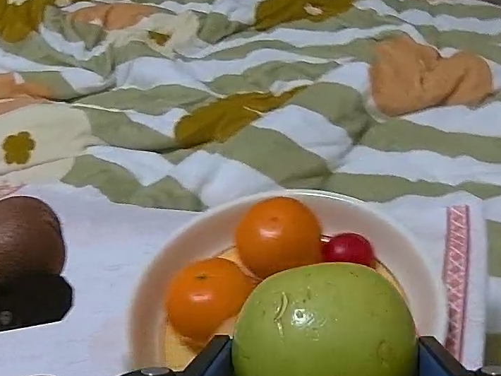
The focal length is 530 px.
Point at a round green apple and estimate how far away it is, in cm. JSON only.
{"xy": [322, 353], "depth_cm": 11.8}
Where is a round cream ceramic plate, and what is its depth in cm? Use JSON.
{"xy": [209, 235], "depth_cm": 38.0}
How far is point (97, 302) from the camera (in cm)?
36.9
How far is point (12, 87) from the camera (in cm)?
95.1
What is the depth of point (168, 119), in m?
0.851
